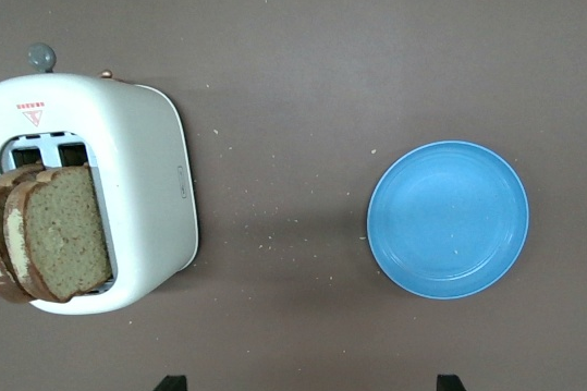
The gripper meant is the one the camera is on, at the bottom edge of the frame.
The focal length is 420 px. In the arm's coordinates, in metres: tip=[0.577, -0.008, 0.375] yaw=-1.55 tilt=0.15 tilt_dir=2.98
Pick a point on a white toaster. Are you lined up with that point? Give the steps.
White toaster: at (57, 119)
Going straight down, the gripper lands at: (339, 203)
Offset right in the picture ~ -0.238 m
Offset up in the picture ~ 0.108 m
Picture right, in the arm's axes = (cos(yaw), sin(yaw)) = (cos(-1.55), sin(-1.55)) = (0.021, -1.000)
Picture up, in the arm's axes = (-sin(yaw), cos(yaw)) = (1.000, 0.021)
Move = offset right * picture right + offset up * picture up = -0.238 * (0.021, -1.000) + 0.108 * (1.000, 0.021) = (0.103, 0.240) m
New position = tip + move = (0.577, -0.008) + (0.103, 0.240) = (0.680, 0.232) m
Distance to move = sqrt(0.103**2 + 0.240**2) = 0.261 m
Lined up (within 0.02 m)? 0.261 >= 0.02, so no
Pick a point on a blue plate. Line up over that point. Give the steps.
Blue plate: at (449, 215)
Going straight down, the gripper lands at: (339, 203)
Offset right in the picture ~ 0.139 m
Offset up in the picture ~ -0.017 m
Picture right, in the arm's axes = (cos(yaw), sin(yaw)) = (cos(-1.55), sin(-1.55)) = (0.021, -1.000)
Picture up, in the arm's axes = (-sin(yaw), cos(yaw)) = (1.000, 0.021)
Move = offset right * picture right + offset up * picture up = 0.139 * (0.021, -1.000) + (-0.017) * (1.000, 0.021) = (-0.014, -0.139) m
New position = tip + move = (0.577, -0.008) + (-0.014, -0.139) = (0.563, -0.147) m
Distance to move = sqrt((-0.014)**2 + (-0.139)**2) = 0.140 m
Lined up to begin with (within 0.02 m)? 0.140 >= 0.02, so no
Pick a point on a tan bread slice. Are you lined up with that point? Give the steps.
Tan bread slice: at (54, 233)
Going straight down, the gripper lands at: (339, 203)
Offset right in the picture ~ -0.223 m
Offset up in the picture ~ 0.018 m, after correcting for the viewing angle (in raw pixels, the point is below the landing spot)
Picture right, in the arm's axes = (cos(yaw), sin(yaw)) = (cos(-1.55), sin(-1.55)) = (0.021, -1.000)
Picture up, in the arm's axes = (-sin(yaw), cos(yaw)) = (1.000, 0.021)
Move = offset right * picture right + offset up * picture up = -0.223 * (0.021, -1.000) + 0.018 * (1.000, 0.021) = (0.013, 0.223) m
New position = tip + move = (0.577, -0.008) + (0.013, 0.223) = (0.590, 0.215) m
Distance to move = sqrt(0.013**2 + 0.223**2) = 0.223 m
Lined up (within 0.02 m)? 0.223 >= 0.02, so no
